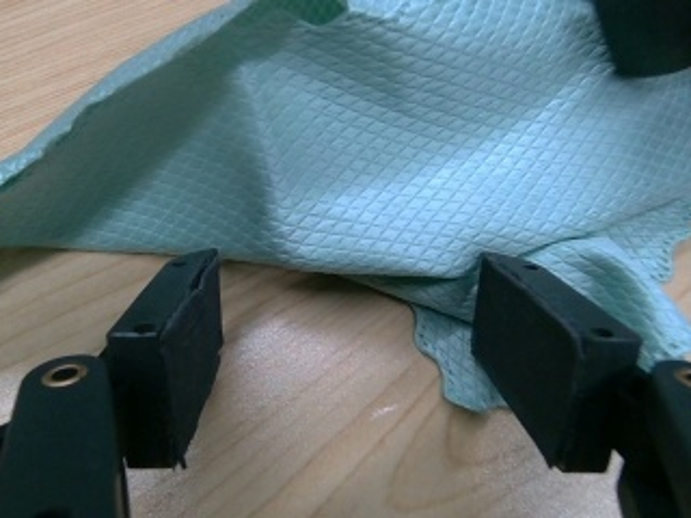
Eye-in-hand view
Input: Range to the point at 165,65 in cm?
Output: 8.5
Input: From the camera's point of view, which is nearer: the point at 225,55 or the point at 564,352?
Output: point at 564,352
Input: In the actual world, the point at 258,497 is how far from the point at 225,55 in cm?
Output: 8.7
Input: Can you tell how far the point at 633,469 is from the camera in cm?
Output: 6.5
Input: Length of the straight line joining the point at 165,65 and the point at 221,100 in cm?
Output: 1.3
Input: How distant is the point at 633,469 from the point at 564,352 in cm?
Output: 1.7
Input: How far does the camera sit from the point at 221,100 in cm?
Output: 9.4
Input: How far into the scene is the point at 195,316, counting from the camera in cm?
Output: 7.5
